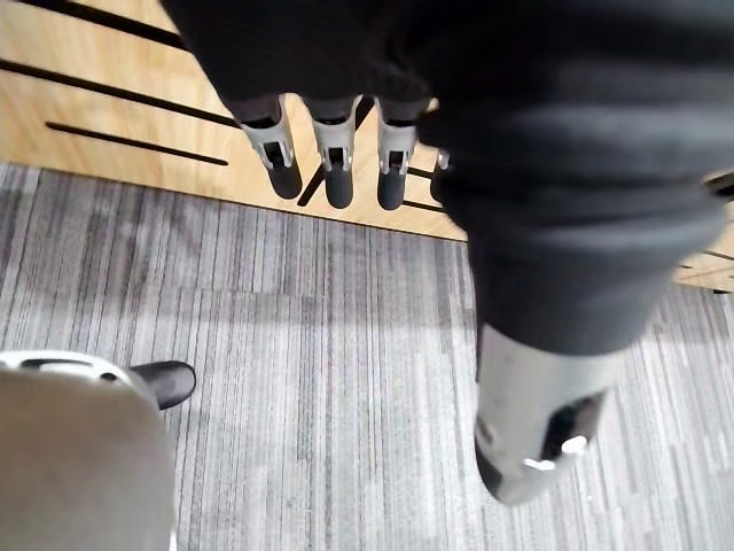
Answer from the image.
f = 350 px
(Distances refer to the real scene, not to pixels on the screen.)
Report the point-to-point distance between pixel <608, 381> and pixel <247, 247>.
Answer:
67.2 cm
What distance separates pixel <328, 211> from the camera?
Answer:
70.2 cm
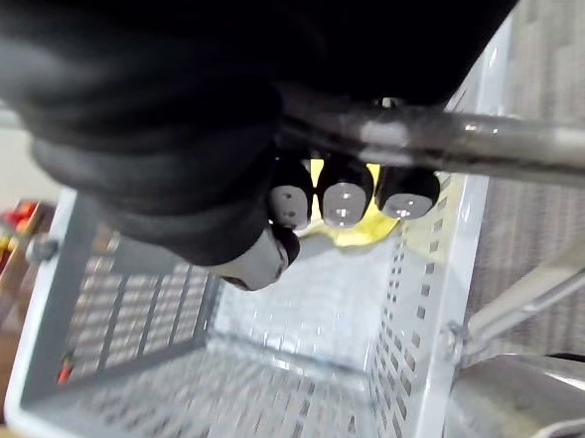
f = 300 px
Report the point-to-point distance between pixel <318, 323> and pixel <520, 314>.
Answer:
23.0 cm
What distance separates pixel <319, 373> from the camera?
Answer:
32.2 cm
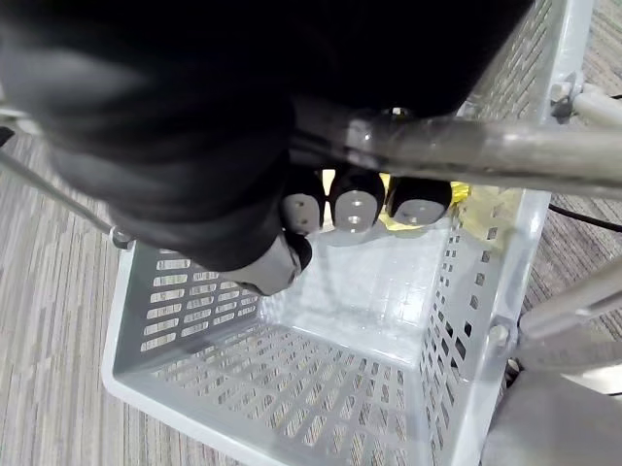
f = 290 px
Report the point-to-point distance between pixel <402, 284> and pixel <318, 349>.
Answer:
12.5 cm
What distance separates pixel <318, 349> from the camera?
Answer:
34.2 cm
